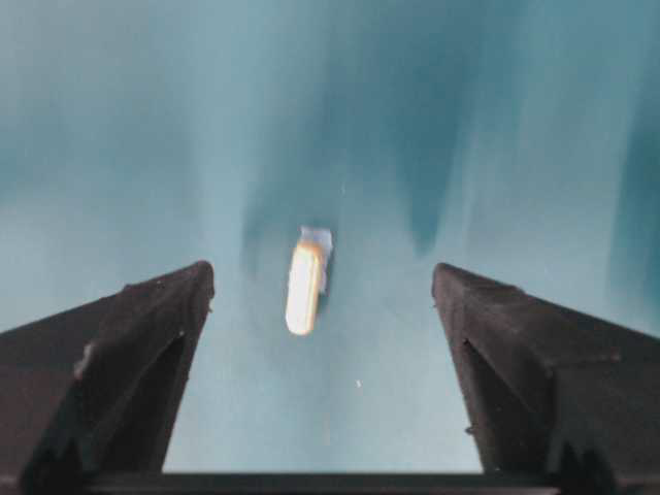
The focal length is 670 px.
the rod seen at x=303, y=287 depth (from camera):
19.1 centimetres
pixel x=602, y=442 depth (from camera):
7.8 centimetres
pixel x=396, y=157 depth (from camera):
18.3 centimetres
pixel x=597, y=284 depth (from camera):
19.4 centimetres
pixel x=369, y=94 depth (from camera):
17.7 centimetres
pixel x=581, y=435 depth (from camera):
8.4 centimetres
